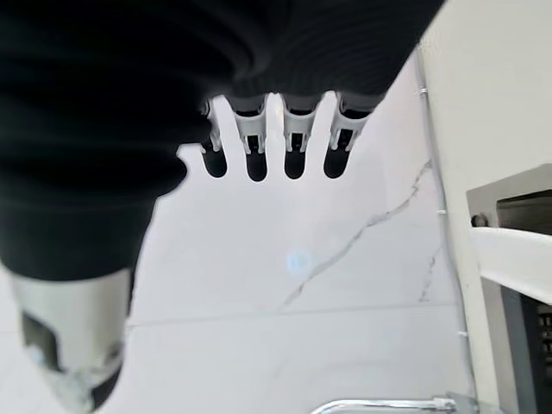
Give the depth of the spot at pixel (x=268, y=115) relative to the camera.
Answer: Roughly 536 mm.
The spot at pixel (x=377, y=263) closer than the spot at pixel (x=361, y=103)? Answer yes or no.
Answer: No.
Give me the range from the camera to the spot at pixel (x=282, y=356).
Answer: Roughly 514 mm.
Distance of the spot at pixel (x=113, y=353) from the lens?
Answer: Roughly 75 mm.
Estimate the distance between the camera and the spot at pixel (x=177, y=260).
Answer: Roughly 562 mm.
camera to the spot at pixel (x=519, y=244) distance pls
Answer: Roughly 155 mm.
